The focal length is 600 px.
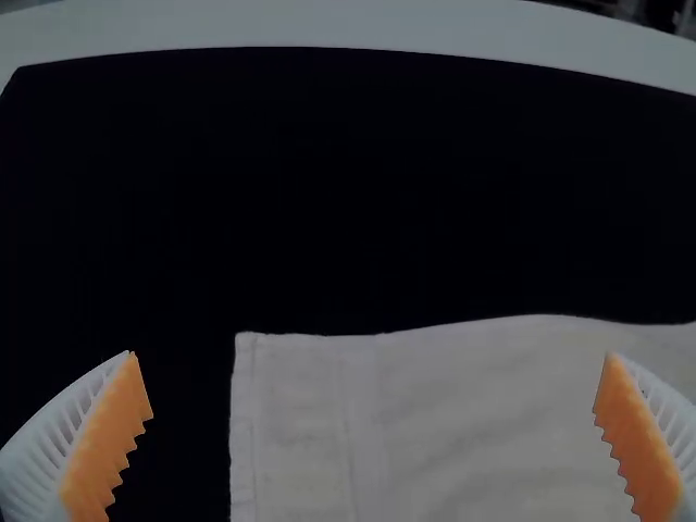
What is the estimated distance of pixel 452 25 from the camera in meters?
0.740

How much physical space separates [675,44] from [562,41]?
0.349m

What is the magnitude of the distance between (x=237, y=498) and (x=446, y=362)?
15.7 cm

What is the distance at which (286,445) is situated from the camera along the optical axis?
0.322m

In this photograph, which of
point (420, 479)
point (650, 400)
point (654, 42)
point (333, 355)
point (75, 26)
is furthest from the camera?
point (654, 42)

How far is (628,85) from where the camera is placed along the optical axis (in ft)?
2.302

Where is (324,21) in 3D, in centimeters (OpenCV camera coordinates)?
(-6.9, -31.6, 69.5)

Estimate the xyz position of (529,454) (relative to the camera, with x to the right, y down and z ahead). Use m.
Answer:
(0.090, 0.110, 0.337)

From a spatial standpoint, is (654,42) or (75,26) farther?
(654,42)

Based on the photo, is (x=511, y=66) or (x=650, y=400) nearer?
(x=650, y=400)

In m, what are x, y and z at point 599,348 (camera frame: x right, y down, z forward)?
(0.155, 0.054, 0.394)

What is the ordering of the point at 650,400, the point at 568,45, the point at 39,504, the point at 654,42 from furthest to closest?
the point at 654,42 → the point at 568,45 → the point at 650,400 → the point at 39,504

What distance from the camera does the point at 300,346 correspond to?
0.367 meters

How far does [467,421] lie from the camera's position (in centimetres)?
34.8

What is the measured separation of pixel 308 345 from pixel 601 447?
0.200 metres

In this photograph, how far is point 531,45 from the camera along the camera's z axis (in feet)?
2.429

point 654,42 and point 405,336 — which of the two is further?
point 654,42

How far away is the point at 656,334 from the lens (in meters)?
0.415

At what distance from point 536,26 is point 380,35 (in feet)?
0.884

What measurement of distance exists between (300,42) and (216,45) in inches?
3.88

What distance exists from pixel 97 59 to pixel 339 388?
0.477 m

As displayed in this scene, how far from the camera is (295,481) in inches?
12.17

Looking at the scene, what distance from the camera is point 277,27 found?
670 mm
